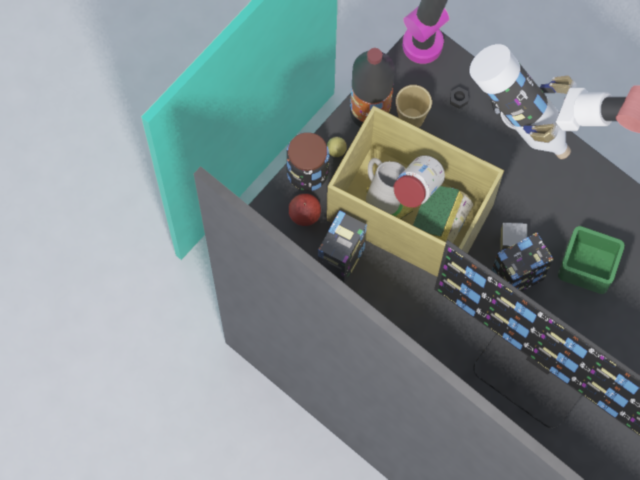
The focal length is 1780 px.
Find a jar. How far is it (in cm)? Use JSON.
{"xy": [307, 161], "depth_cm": 372.0}
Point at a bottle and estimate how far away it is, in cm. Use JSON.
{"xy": [517, 95], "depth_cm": 343.6}
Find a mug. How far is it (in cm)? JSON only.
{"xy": [384, 185], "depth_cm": 365.0}
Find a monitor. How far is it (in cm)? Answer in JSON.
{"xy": [536, 349], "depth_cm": 357.7}
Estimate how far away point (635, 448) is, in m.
3.678
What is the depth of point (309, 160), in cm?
372.0
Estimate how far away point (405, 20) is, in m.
3.809
